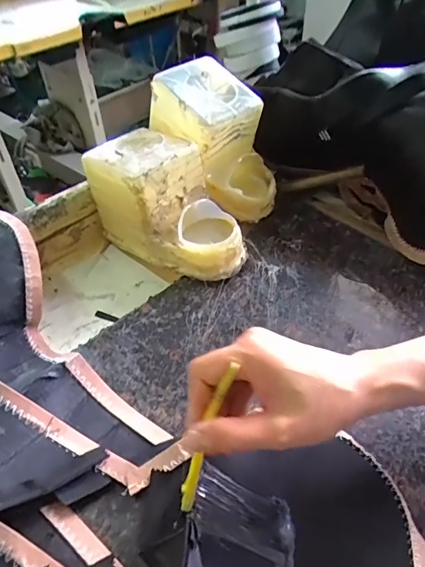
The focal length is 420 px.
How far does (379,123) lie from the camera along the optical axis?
497 millimetres

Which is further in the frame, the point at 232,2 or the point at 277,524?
the point at 232,2

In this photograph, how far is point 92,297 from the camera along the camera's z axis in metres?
0.510

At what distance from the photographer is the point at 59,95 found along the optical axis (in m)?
1.643

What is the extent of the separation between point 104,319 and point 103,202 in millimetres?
146

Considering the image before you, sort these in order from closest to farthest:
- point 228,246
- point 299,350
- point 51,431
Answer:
point 299,350, point 51,431, point 228,246

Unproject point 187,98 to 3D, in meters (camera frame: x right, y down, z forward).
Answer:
(-0.030, -0.222, 0.511)

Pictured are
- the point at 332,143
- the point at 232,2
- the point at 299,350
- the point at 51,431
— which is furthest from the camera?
the point at 232,2

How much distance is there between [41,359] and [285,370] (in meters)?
0.277

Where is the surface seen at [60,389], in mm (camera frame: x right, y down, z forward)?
(-135, 94, 376)

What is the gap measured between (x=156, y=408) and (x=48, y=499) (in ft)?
0.357

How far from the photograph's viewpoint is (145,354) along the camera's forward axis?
16.70 inches

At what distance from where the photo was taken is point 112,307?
49.7 cm

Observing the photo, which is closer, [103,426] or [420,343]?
[420,343]

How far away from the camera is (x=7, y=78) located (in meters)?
2.405

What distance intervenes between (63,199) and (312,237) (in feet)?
1.031

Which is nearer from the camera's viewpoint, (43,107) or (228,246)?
(228,246)

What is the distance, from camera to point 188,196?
50.1 centimetres

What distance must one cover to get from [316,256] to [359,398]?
25.7 centimetres

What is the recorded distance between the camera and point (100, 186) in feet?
1.654

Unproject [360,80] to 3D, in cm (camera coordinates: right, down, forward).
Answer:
(17.2, -23.6, 49.2)

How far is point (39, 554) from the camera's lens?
290mm

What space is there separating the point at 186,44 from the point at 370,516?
206.4 cm
